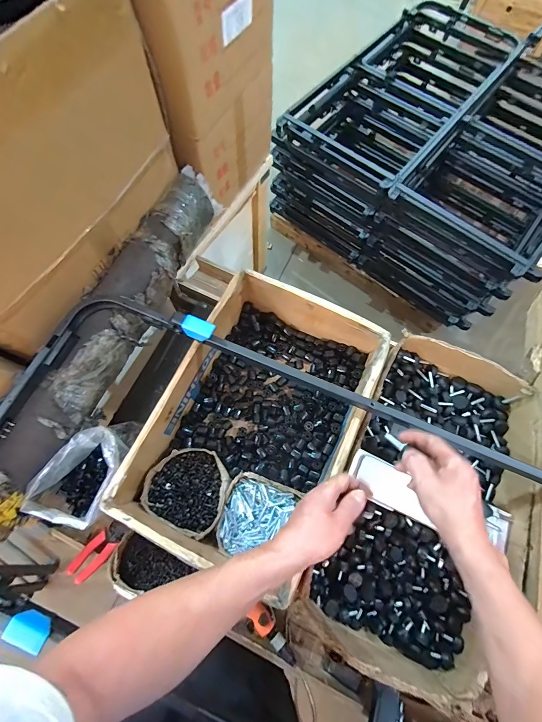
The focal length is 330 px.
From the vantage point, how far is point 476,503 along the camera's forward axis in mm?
384

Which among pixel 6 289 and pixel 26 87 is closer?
pixel 26 87

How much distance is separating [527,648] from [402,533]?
0.358 metres

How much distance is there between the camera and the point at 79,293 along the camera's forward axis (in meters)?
0.668

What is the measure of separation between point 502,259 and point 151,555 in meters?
1.296

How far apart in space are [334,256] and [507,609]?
1501 mm

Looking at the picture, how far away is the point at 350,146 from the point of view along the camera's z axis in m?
1.695

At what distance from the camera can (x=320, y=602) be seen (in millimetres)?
616

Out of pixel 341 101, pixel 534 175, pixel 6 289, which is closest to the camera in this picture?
pixel 6 289

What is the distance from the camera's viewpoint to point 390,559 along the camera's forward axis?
650 mm

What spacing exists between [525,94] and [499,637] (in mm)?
2131

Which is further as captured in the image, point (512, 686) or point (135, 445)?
point (135, 445)

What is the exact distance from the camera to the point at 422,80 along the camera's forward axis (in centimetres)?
170.2

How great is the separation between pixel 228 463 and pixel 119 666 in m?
0.391

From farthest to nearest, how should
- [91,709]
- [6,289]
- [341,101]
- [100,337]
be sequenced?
[341,101] → [100,337] → [6,289] → [91,709]

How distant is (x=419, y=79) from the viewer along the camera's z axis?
1.692 m

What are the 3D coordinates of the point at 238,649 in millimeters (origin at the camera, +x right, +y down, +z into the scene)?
(-70, 621, 715)

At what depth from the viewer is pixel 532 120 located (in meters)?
1.568

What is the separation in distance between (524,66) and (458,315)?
1.170m

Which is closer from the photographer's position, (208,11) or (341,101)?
(208,11)

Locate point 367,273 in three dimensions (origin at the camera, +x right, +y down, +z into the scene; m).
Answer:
(0.454, -0.413, 1.569)

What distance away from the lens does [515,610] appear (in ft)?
1.052

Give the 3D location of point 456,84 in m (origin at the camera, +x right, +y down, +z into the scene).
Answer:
(0.923, -1.375, 1.654)
